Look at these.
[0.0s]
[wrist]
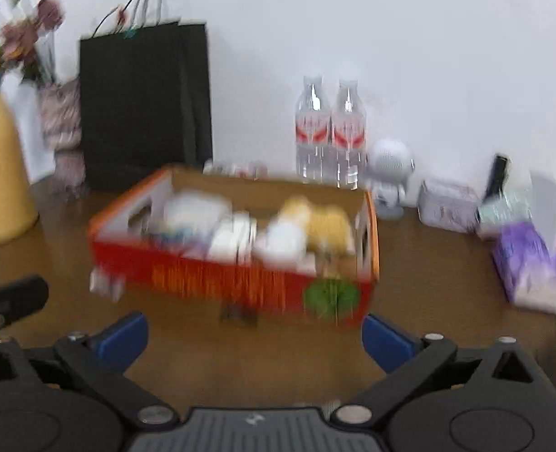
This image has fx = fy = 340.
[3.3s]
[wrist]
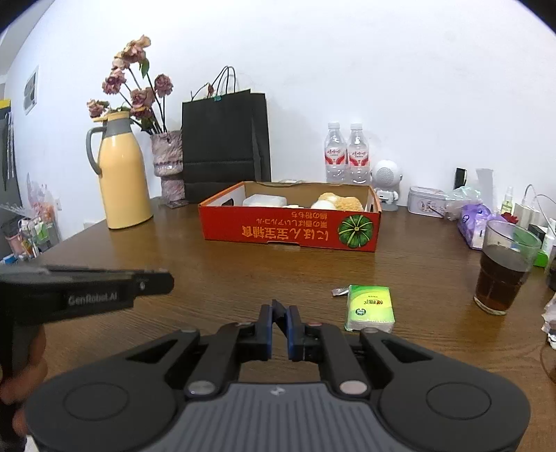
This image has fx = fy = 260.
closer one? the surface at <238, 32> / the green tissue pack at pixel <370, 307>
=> the green tissue pack at pixel <370, 307>
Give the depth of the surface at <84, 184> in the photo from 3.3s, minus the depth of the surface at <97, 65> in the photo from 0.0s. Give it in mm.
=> 612 mm
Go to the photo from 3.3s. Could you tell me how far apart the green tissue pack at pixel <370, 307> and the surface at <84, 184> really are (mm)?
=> 1557 mm
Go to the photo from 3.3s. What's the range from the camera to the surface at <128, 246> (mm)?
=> 487 mm
